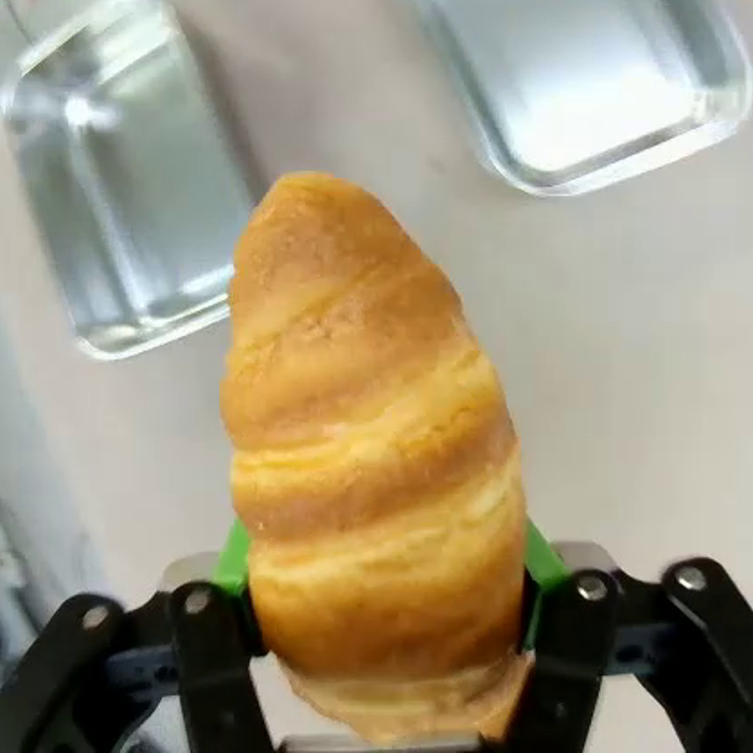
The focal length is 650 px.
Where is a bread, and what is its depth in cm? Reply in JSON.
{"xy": [376, 473], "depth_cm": 9.5}
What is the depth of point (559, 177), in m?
0.30
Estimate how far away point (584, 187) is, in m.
0.26
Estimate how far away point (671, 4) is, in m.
0.26
